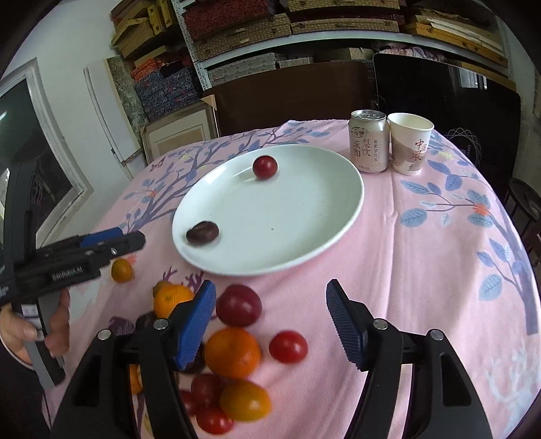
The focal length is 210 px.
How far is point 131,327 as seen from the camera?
0.198m

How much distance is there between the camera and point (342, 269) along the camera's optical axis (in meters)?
0.195

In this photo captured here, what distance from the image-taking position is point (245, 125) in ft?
3.463

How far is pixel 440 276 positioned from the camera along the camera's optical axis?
0.150m

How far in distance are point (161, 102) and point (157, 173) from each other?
105.1cm

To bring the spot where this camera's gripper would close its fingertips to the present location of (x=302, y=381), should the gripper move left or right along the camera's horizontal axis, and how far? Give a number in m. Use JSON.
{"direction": "right", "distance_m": 0.023}

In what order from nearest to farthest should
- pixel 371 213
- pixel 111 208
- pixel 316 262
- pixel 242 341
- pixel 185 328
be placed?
pixel 185 328 < pixel 242 341 < pixel 316 262 < pixel 371 213 < pixel 111 208

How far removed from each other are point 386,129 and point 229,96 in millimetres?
1015

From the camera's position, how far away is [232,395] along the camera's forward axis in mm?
110

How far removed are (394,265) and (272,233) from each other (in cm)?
14.1

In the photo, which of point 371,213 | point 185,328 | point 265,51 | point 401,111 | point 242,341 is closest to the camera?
point 185,328

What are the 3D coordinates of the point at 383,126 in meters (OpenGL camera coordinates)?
(0.156, 0.145, -0.235)

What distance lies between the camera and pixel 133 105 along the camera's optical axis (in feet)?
3.509

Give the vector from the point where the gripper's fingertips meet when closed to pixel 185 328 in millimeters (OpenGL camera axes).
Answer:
(-36, -4, 56)

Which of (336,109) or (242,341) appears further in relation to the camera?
(336,109)

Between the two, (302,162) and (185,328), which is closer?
(185,328)

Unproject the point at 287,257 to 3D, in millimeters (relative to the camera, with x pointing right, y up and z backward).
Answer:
(16, -28, -211)

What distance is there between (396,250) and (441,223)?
3.03 inches

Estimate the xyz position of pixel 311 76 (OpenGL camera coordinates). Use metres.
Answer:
(0.189, 0.743, -0.793)

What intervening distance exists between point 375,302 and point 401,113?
0.283 metres

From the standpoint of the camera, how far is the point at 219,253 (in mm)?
240

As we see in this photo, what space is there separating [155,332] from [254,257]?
0.163 metres

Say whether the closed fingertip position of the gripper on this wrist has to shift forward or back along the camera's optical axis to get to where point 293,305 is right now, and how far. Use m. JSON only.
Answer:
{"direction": "forward", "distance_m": 0.054}

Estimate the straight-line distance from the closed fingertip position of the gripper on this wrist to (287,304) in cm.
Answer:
6.6

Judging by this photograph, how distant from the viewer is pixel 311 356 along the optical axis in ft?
0.478

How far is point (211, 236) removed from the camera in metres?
0.238

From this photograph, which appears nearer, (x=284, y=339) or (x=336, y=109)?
(x=284, y=339)
